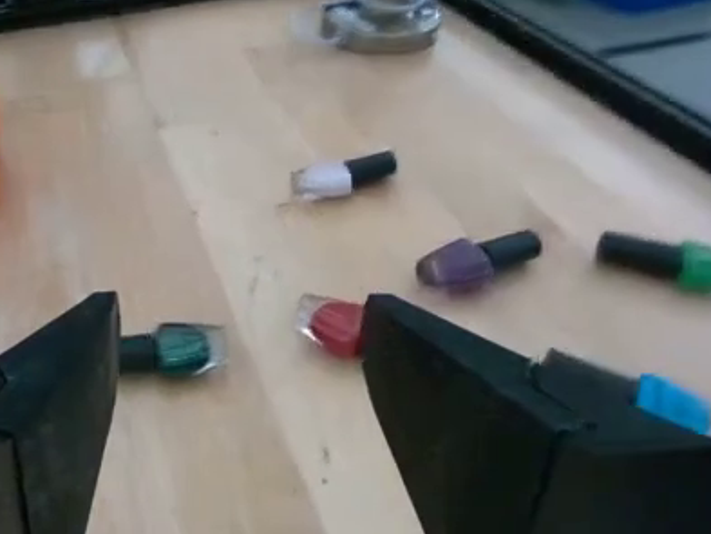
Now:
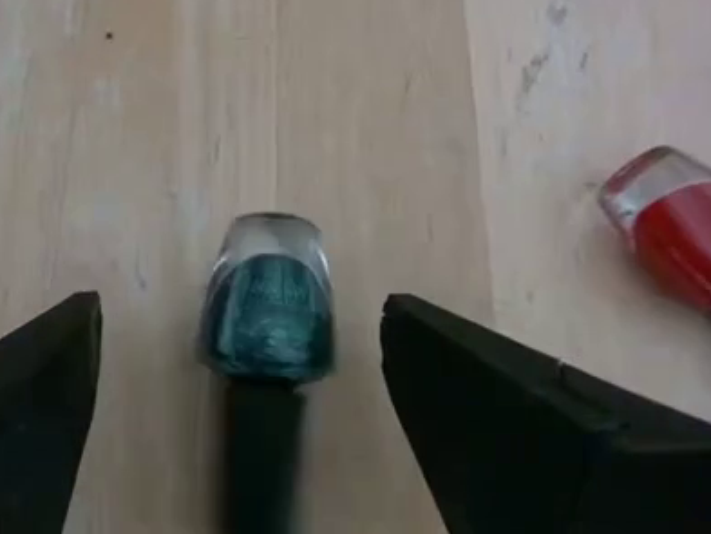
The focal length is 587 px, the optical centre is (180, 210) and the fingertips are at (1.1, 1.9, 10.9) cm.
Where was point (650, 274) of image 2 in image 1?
[329, 351]
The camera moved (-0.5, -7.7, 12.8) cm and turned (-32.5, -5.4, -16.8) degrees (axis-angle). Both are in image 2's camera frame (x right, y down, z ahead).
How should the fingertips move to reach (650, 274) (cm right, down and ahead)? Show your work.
In image 1: (329, 351)
Lens distortion: small
Corrected for the turn = (329, 351) rotated by (32.5, 5.4, 16.8) degrees = (393, 61)
Shift in x = 393 - 650 = -257 px
Pixels from centre = 393 - 180 = 213 px
Depth = (focal length * move right - pixels from centre * move ahead) / shift = (587 * (-0.5) - 213 * 12.8) / (-257) = (-293.5 - 2726.4) / (-257) = -3019.9 / (-257) = 11.8 cm
Right of the camera ~ 9.6 cm
Down from the camera ~ 1.3 cm
From the fingertips = (right, down, depth) - fingertips = (9.6, 1.3, 11.8) - (1.1, 1.9, 10.9) = (8.5, -0.6, 0.9) cm
Between the fingers? no
